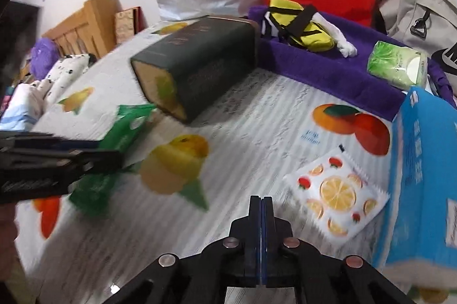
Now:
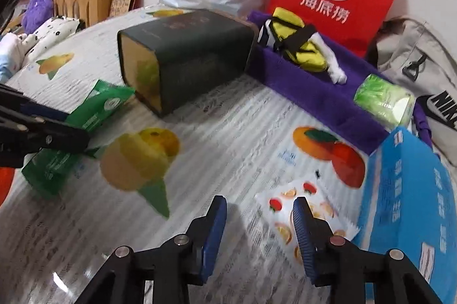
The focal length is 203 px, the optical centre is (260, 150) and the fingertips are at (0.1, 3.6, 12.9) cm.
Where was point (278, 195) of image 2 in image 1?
[306, 173]
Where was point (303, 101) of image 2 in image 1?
[317, 82]
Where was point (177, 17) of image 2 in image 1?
[180, 32]
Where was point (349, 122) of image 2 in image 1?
[366, 92]
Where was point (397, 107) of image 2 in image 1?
[411, 68]
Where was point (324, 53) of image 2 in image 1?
[328, 31]
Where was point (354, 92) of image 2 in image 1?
[366, 61]
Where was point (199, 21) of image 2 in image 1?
[200, 31]
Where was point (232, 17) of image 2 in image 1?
[232, 18]
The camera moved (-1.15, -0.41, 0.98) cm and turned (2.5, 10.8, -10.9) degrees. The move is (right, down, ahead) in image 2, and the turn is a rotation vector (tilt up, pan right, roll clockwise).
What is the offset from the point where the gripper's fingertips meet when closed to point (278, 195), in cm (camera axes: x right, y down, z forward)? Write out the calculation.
In image 1: (306, 173)
Lens distortion: small
Without the rotation = (306, 173) rotated by (-2.5, -10.8, 10.9) degrees = (261, 186)
Disparity in x = 261 - 278 = -17 px
Pixels from centre = 261 - 260 = 1 px
Depth = (focal length · move right - pixels from centre · move ahead) / disparity = (203 · (-1.15) - 1 · 0.98) / (-17) = (-233.45 - 0.98) / (-17) = -234.43 / (-17) = 13.8 cm
Right of the camera = (x - centre x) · depth / focal length = (278 - 260) · 13.8 / 203 = 1.2 cm
Down from the camera = (y - centre y) · depth / focal length = (195 - 150) · 13.8 / 203 = 3.1 cm
From the fingertips = (right, down, depth) - fingertips = (1.2, 3.1, 13.8) - (0.1, 3.6, 12.9) = (1.1, -0.5, 0.9) cm
Between the fingers? maybe
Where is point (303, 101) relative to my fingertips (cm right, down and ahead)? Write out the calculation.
In image 1: (317, 82)
Lens distortion: too large to triangulate
Depth ≈ 21.1 cm
Right of the camera ≈ 4.6 cm
Down from the camera ≈ -5.3 cm
From the fingertips = (right, down, depth) - fingertips = (4.6, -5.3, 21.1) - (0.1, 3.6, 12.9) = (4.5, -8.9, 8.2) cm
Between the fingers? no
